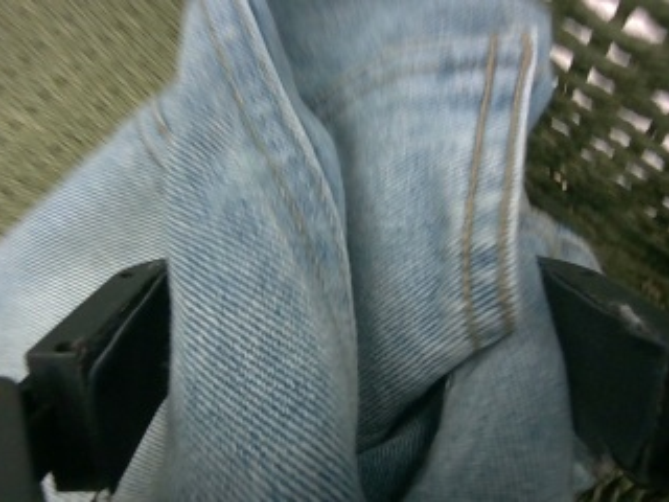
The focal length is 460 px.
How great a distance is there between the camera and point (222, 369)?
0.069 m

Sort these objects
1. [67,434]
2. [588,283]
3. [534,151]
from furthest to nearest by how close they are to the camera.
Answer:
[534,151], [588,283], [67,434]

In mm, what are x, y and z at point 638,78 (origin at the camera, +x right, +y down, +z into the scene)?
(87, -49, 133)

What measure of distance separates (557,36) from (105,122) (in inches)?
7.89

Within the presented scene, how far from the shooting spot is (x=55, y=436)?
64 mm

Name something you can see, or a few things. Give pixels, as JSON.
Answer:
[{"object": "jeans", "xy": [331, 241]}]

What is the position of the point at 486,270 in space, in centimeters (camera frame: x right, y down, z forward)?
(2.6, 0.3, 8.1)

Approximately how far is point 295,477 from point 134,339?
0.035m

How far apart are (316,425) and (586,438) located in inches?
1.91

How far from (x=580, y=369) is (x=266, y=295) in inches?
2.21

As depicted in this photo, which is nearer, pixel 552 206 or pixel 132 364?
pixel 132 364

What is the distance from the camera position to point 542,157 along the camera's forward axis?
0.618 feet

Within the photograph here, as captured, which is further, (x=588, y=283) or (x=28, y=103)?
(x=28, y=103)

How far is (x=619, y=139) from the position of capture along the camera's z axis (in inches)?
6.09

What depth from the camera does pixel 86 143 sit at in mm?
221

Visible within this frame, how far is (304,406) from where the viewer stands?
0.067 meters

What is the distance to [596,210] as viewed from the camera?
18.3 cm

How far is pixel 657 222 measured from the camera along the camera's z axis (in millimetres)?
171
